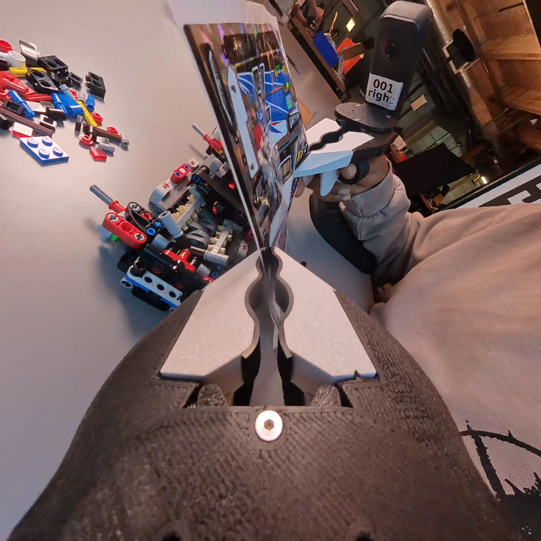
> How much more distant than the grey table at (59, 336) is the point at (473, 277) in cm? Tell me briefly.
It's 19.9cm deeper.
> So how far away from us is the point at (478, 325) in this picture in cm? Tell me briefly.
The depth is 27.2cm.
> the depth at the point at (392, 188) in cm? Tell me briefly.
Roughly 34.3cm.
